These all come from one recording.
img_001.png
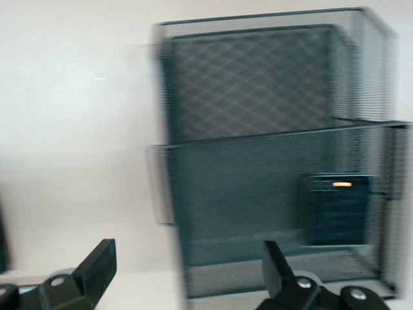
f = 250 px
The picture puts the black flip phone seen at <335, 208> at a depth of 10.4 inches.
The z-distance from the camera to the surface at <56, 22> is 13.8 inches.
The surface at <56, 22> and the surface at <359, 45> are 16.1 inches apart.
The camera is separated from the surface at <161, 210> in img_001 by 16.1 inches.
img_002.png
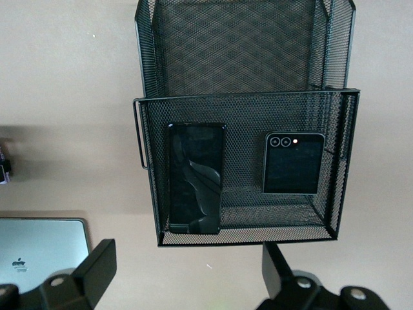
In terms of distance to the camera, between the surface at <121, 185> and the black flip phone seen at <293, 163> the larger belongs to the surface at <121, 185>.
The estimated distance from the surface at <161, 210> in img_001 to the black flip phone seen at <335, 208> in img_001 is 10.2 inches.
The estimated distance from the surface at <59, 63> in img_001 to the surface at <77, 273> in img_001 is 13.7 inches.
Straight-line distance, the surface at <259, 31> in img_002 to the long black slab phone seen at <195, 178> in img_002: 10.0 inches.
